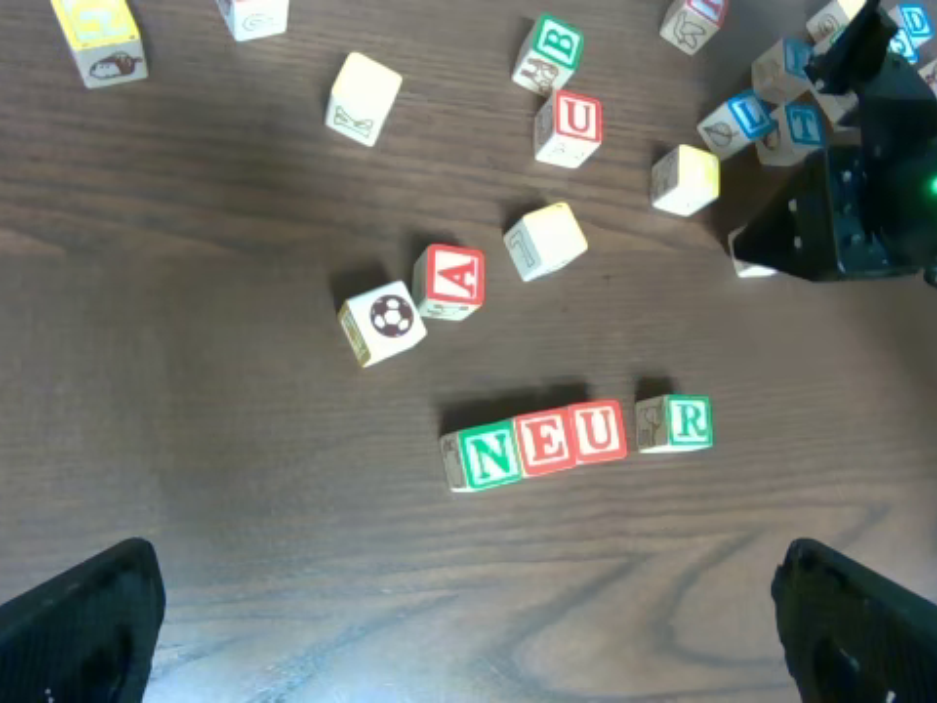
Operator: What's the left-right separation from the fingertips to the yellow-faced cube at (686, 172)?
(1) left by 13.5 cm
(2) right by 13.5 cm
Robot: 2
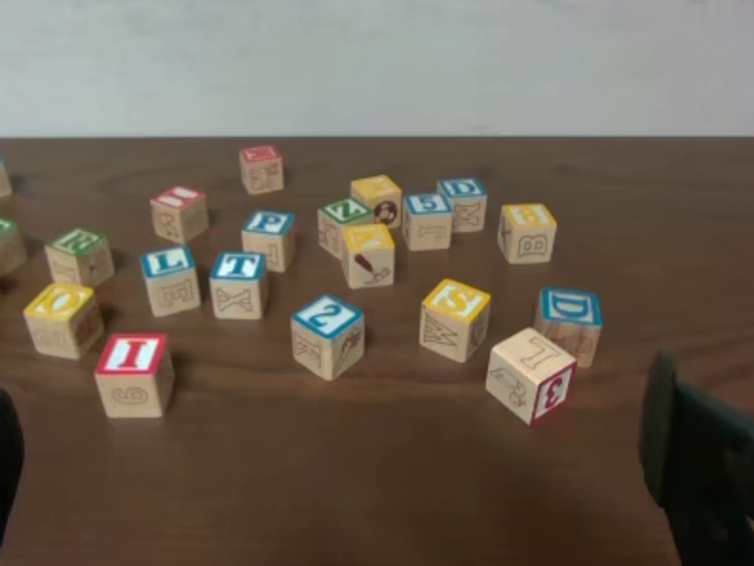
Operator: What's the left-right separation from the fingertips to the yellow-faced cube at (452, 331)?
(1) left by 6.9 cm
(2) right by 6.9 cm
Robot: 2
